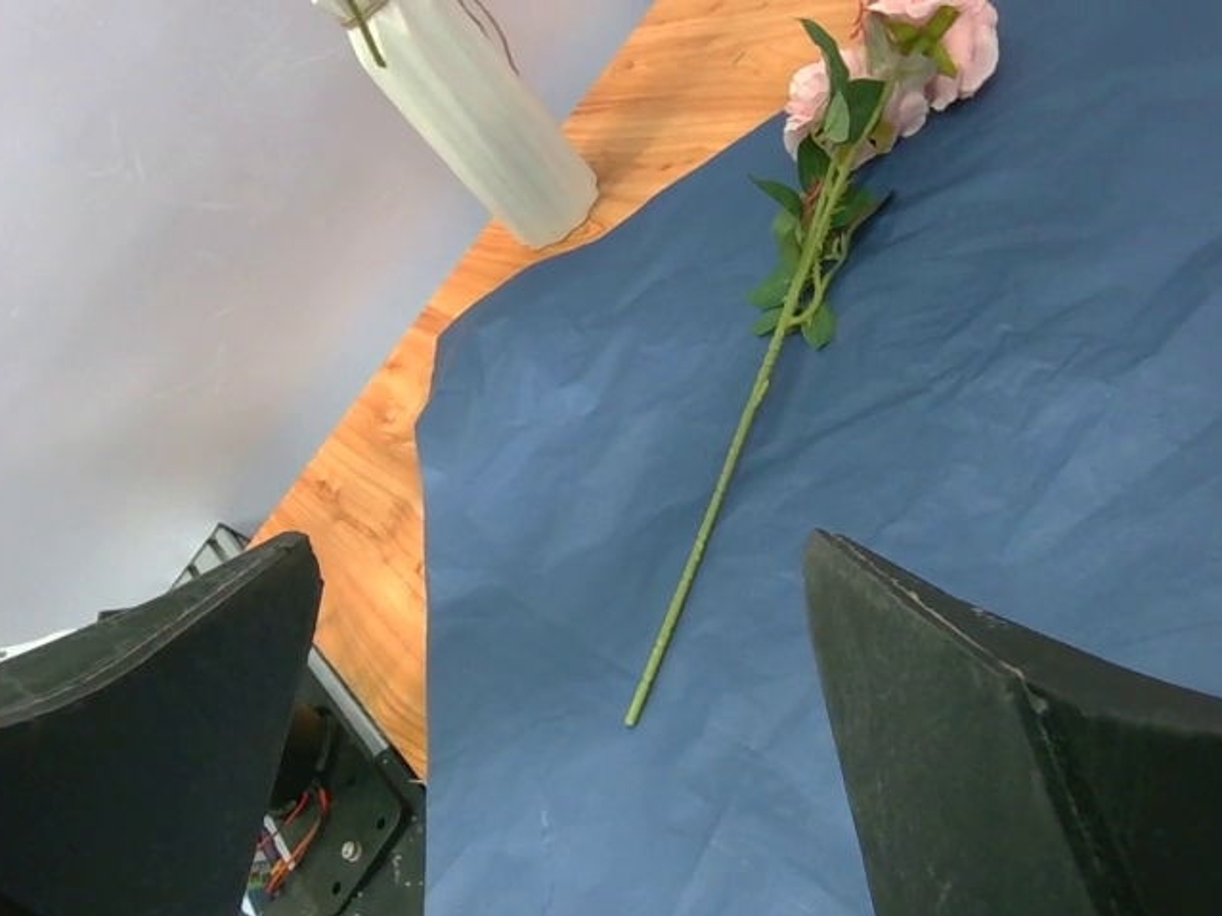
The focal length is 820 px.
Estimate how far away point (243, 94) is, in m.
0.65
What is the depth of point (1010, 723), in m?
0.08
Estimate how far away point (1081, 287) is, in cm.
37.0
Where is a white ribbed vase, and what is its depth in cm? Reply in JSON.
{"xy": [448, 81], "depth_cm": 55.5}
